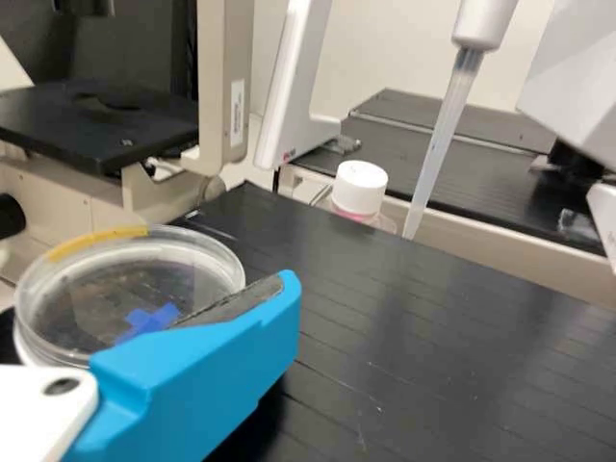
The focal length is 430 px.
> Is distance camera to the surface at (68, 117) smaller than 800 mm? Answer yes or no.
Yes.
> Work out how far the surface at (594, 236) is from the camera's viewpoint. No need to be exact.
34 cm.
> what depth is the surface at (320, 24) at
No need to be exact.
35 cm.
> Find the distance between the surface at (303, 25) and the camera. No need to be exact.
33 cm.
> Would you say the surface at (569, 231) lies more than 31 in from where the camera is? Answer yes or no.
No.
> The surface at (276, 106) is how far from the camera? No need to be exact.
35 cm.
